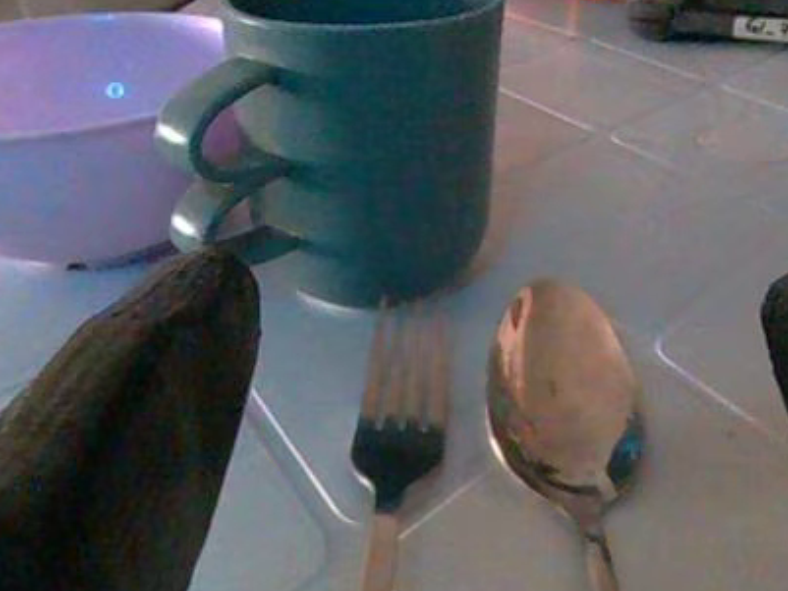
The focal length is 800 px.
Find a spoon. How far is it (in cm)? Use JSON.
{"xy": [564, 427], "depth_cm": 17.2}
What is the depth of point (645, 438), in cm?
18.2
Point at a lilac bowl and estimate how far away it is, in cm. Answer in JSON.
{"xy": [10, 89], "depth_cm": 27.3}
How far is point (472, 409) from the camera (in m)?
0.192
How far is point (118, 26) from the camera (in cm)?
29.9
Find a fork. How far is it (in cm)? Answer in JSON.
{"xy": [399, 436], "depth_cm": 18.1}
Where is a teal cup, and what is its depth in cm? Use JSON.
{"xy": [356, 83], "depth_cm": 18.4}
